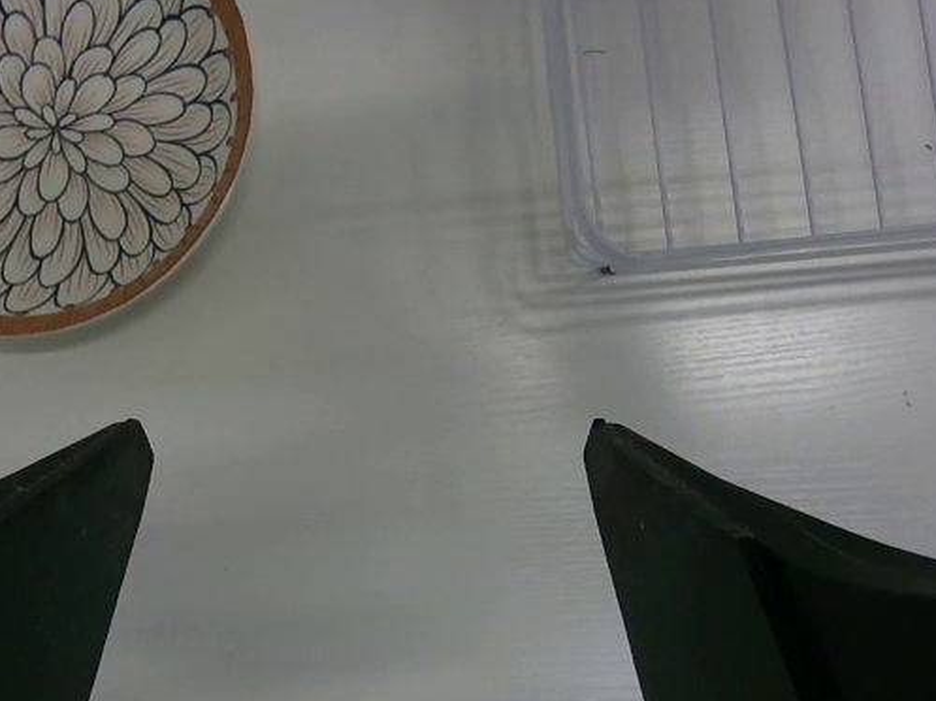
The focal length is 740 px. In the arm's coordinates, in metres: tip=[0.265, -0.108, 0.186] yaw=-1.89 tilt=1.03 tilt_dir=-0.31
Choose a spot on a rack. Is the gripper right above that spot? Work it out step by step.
Rack: at (577, 178)
Spot straight below the gripper: (390, 452)
Offset right in the picture ≈ 0.088 m
Offset up in the picture ≈ 0.124 m
Picture right, in the arm's axes = (cos(yaw), sin(yaw)) = (cos(-1.89), sin(-1.89)) = (-0.314, -0.949)
Picture up, in the arm's axes = (-sin(yaw), cos(yaw)) = (0.949, -0.314)
Move = offset right × picture right + offset up × picture up = 0.088 × (-0.314, -0.949) + 0.124 × (0.949, -0.314) = (0.090, -0.122) m
New position = tip + move = (0.265, -0.108) + (0.090, -0.122) = (0.355, -0.230) m
Distance to move = √(0.090² + (-0.122)²) = 0.152 m
Lined up (within 0.02 m)? 0.152 ≥ 0.02, so no
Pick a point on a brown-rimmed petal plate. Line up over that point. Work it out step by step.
Brown-rimmed petal plate: at (23, 114)
Spot straight below the gripper: (390, 452)
Offset right in the picture ≈ -0.171 m
Offset up in the picture ≈ 0.158 m
Picture right, in the arm's axes = (cos(yaw), sin(yaw)) = (cos(-1.89), sin(-1.89)) = (-0.314, -0.949)
Picture up, in the arm's axes = (-sin(yaw), cos(yaw)) = (0.949, -0.314)
Move = offset right × picture right + offset up × picture up = -0.171 × (-0.314, -0.949) + 0.158 × (0.949, -0.314) = (0.204, 0.113) m
New position = tip + move = (0.265, -0.108) + (0.204, 0.113) = (0.469, 0.005) m
Distance to move = √(0.204² + 0.113²) = 0.233 m
Lined up to begin with (within 0.02 m)? 0.233 ≥ 0.02, so no
